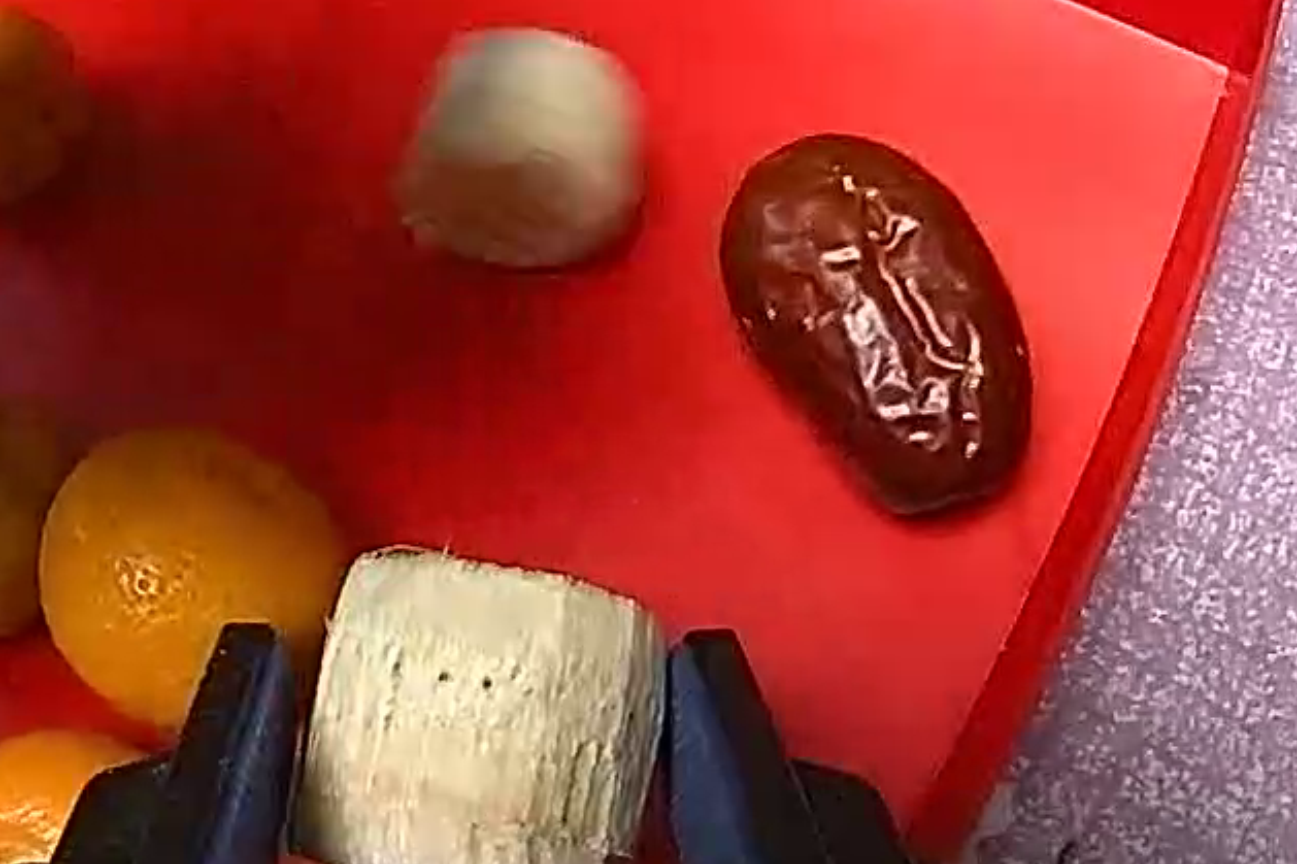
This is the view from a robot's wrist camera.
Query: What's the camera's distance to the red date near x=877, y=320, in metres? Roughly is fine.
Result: About 0.14 m
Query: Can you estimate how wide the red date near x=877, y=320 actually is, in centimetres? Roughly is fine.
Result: About 3 cm
